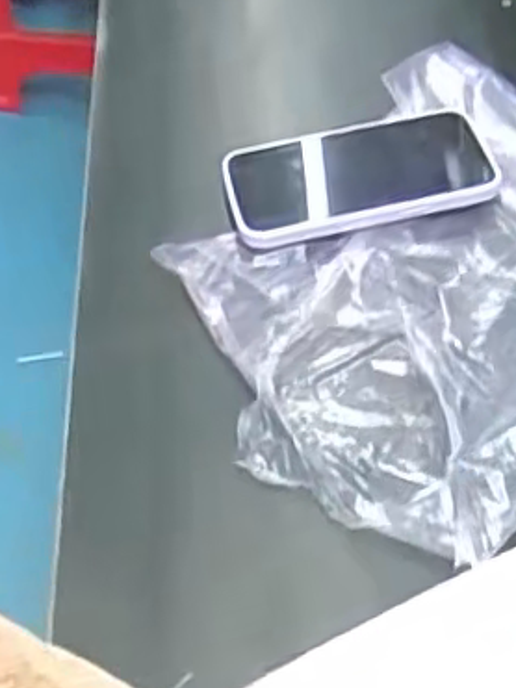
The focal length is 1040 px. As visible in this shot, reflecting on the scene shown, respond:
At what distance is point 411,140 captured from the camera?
1.983 feet

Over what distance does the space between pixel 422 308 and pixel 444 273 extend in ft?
0.08

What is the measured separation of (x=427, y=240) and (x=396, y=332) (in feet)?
0.24

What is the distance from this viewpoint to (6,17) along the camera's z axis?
1.80 meters

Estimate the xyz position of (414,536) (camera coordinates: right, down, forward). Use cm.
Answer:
(6.8, 8.4, 45.4)

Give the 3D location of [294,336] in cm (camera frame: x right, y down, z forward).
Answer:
(1.9, -0.4, 52.5)

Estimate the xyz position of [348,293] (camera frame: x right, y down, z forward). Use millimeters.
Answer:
(47, -26, 541)

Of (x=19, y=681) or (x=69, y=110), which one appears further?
(x=69, y=110)

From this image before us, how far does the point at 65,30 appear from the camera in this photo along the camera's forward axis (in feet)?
5.28

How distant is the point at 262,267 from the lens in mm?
560

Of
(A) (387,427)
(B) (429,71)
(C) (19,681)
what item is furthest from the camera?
(B) (429,71)

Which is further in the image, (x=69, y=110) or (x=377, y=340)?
(x=69, y=110)

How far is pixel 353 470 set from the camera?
48.6 cm

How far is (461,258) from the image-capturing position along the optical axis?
0.55 metres

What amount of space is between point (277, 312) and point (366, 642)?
0.18 m

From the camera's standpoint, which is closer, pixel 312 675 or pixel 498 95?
pixel 312 675

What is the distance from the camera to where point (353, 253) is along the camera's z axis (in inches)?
21.84

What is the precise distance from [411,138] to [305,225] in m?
0.09

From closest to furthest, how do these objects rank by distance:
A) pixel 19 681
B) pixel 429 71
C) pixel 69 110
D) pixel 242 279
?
pixel 19 681 → pixel 242 279 → pixel 429 71 → pixel 69 110

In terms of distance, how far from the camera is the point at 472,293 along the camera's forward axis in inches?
20.96

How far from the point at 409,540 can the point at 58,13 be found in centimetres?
141.1

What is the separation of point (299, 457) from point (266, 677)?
106mm

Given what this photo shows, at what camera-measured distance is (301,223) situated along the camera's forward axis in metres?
0.57
